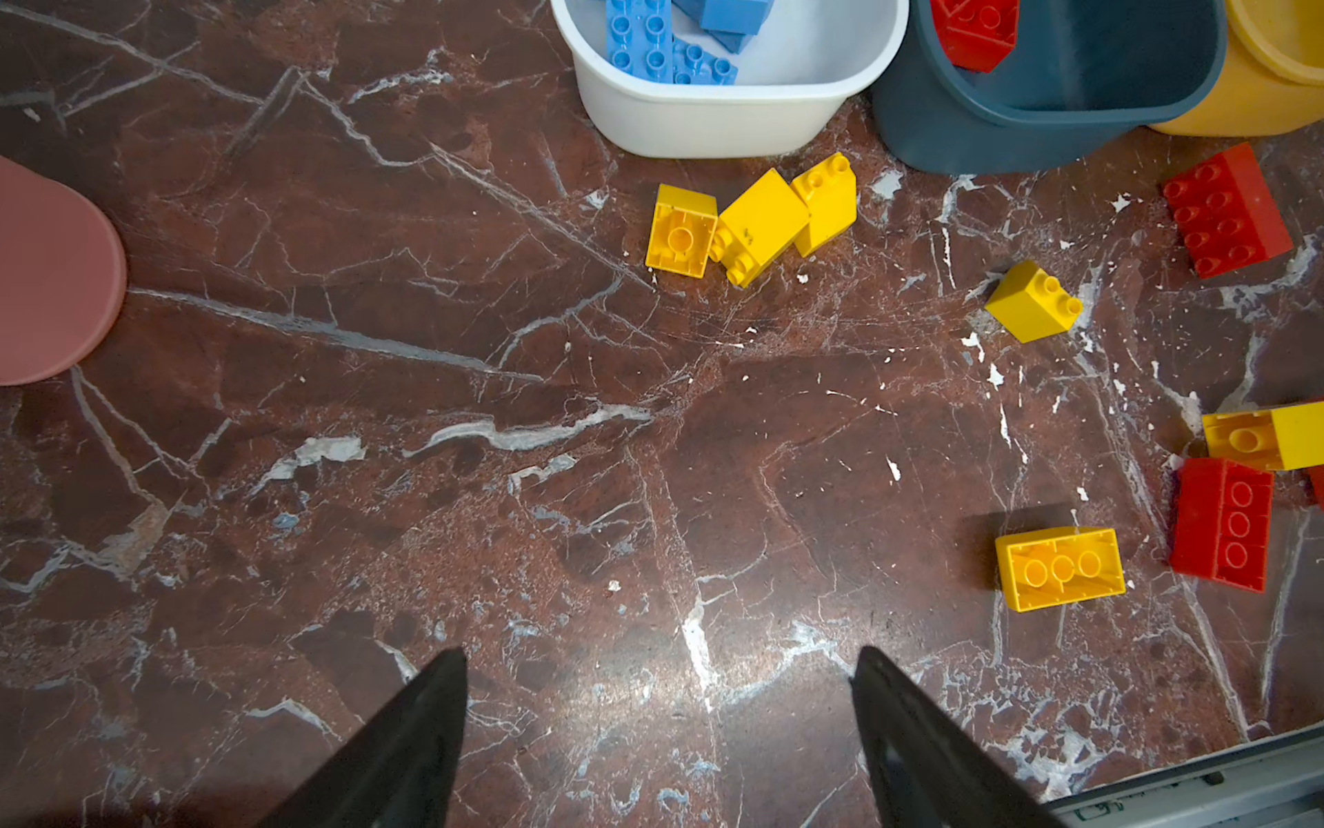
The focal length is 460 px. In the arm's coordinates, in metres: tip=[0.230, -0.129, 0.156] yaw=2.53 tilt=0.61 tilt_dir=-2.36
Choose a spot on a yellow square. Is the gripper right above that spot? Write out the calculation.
Yellow square: at (1059, 567)
Where the gripper would land: (624, 555)
Gap right in the picture ~ 0.231 m
Gap up in the picture ~ -0.009 m
Picture right, in the arm's axes = (cos(yaw), sin(yaw)) = (cos(2.53), sin(2.53)) = (-0.819, 0.574)
Picture up, in the arm's axes = (-sin(yaw), cos(yaw)) = (-0.574, -0.819)
Move = gap right * picture right + gap up * picture up = 0.231 * (-0.819, 0.574) + (-0.009) * (-0.574, -0.819) = (-0.184, 0.140) m
Target = tip + move = (0.230, -0.129) + (-0.184, 0.140) = (0.046, 0.011) m
Distance to move = sqrt((-0.184)**2 + 0.140**2) = 0.231 m
Lined up (within 0.02 m)? 0.231 >= 0.02, so no
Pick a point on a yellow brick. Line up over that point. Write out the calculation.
Yellow brick: at (1031, 306)
Where the gripper would land: (624, 555)
Gap right in the picture ~ 0.220 m
Gap up in the picture ~ 0.122 m
Picture right, in the arm's axes = (cos(yaw), sin(yaw)) = (cos(2.53), sin(2.53)) = (-0.819, 0.574)
Picture up, in the arm's axes = (-sin(yaw), cos(yaw)) = (-0.574, -0.819)
Move = gap right * picture right + gap up * picture up = 0.220 * (-0.819, 0.574) + 0.122 * (-0.574, -0.819) = (-0.250, 0.026) m
Target = tip + move = (0.230, -0.129) + (-0.250, 0.026) = (-0.020, -0.103) m
Distance to move = sqrt((-0.250)**2 + 0.026**2) = 0.251 m
Already lined up (within 0.02 m)? 0.251 >= 0.02, so no
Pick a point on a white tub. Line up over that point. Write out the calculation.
White tub: at (825, 47)
Where the gripper would land: (624, 555)
Gap right in the picture ~ 0.112 m
Gap up in the picture ~ 0.262 m
Picture right, in the arm's axes = (cos(yaw), sin(yaw)) = (cos(2.53), sin(2.53)) = (-0.819, 0.574)
Picture up, in the arm's axes = (-sin(yaw), cos(yaw)) = (-0.574, -0.819)
Move = gap right * picture right + gap up * picture up = 0.112 * (-0.819, 0.574) + 0.262 * (-0.574, -0.819) = (-0.242, -0.150) m
Target = tip + move = (0.230, -0.129) + (-0.242, -0.150) = (-0.012, -0.279) m
Distance to move = sqrt((-0.242)**2 + (-0.150)**2) = 0.285 m
Already lined up (within 0.02 m)? 0.285 >= 0.02, so no
